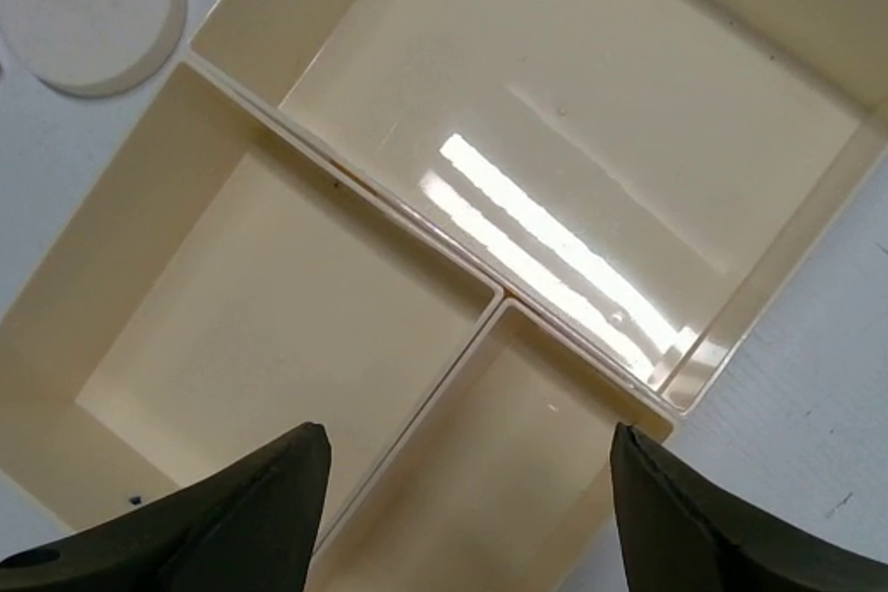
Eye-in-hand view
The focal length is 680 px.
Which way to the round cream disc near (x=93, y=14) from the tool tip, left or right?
left

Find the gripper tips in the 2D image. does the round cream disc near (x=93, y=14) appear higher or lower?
higher

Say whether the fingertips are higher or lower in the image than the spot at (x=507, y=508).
higher

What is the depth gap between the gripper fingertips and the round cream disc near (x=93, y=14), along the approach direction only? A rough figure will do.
~24 centimeters

